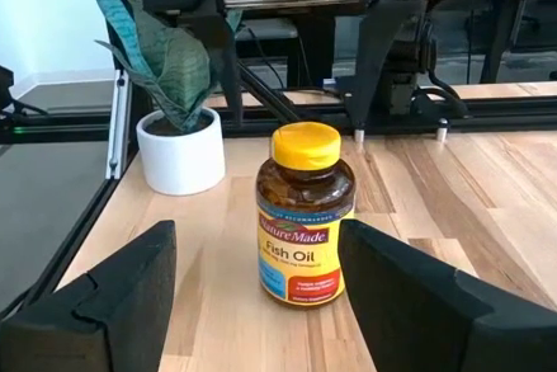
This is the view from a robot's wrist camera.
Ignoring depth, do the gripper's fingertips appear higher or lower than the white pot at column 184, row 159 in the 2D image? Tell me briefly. In the 2D image, the gripper's fingertips appear lower than the white pot at column 184, row 159.
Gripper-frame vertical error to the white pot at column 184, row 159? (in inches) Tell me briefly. Shift 3.7 inches down.
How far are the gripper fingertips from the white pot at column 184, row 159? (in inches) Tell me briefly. The white pot sits 13.5 inches from the gripper's fingertips.
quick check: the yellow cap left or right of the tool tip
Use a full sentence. To bring the tool in line with the yellow cap, nudge it right.
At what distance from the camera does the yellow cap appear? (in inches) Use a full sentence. Along the camera's viewing axis, the yellow cap is 10.0 inches out.
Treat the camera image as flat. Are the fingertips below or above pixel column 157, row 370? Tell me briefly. In the camera image, the fingertips are above pixel column 157, row 370.
